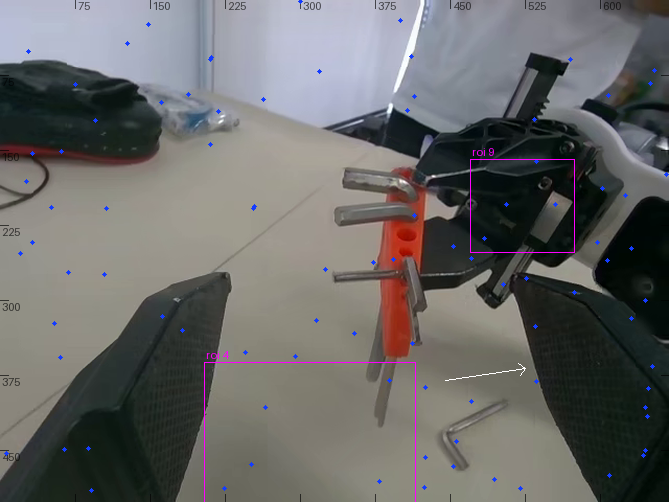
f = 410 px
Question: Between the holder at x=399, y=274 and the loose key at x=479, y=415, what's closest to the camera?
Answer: the holder

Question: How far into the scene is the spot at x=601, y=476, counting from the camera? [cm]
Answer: roughly 7 centimetres

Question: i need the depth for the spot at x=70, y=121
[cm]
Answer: roughly 45 centimetres

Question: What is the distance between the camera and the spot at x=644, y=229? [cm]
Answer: roughly 15 centimetres

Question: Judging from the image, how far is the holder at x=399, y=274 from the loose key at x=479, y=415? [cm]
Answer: roughly 22 centimetres

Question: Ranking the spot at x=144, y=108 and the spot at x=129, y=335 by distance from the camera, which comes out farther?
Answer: the spot at x=144, y=108

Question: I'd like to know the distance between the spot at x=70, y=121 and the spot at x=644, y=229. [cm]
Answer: roughly 52 centimetres

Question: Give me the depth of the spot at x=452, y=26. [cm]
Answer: roughly 83 centimetres

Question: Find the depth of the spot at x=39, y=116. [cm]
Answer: roughly 44 centimetres

